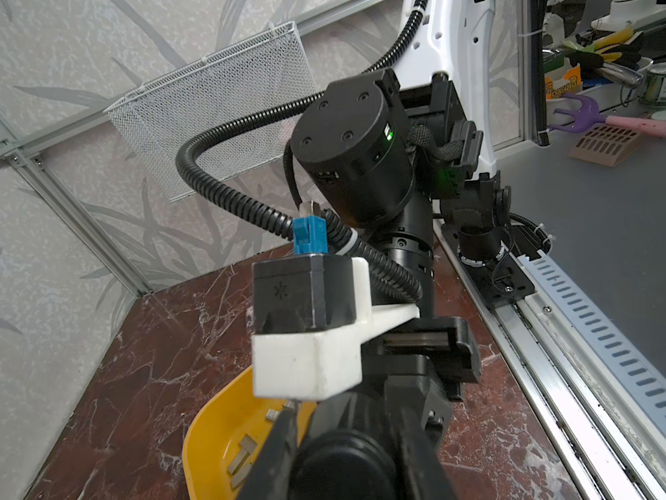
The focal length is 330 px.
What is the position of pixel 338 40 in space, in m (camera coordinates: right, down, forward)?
(0.012, -0.381, 0.632)

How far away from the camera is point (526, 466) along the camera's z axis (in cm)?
31.8

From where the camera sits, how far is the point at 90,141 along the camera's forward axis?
703 millimetres

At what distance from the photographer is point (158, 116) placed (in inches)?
25.30

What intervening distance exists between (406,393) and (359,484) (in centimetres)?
9.9

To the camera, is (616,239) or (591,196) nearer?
(616,239)

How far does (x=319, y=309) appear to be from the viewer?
0.10 m

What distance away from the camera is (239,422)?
1.499 ft

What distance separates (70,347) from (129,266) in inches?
8.72

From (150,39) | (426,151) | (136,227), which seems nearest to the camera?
(426,151)

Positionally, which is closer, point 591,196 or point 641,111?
point 591,196

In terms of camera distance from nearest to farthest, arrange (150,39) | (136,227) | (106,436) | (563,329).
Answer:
(563,329), (106,436), (150,39), (136,227)

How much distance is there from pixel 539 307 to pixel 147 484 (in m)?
0.56

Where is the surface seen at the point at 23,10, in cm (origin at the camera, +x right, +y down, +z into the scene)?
(-52.1, -37.9, 57.6)

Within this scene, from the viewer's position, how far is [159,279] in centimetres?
90.2

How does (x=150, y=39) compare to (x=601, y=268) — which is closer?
(x=601, y=268)

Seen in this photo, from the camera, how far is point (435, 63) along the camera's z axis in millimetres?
253

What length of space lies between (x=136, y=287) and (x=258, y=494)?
94.0 centimetres

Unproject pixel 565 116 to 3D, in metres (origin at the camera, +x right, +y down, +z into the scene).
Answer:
(0.506, -0.270, 0.680)

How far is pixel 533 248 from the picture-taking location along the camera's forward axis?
504mm

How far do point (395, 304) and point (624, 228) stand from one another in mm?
495

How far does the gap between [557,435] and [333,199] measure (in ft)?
1.09

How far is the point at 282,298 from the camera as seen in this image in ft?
0.37
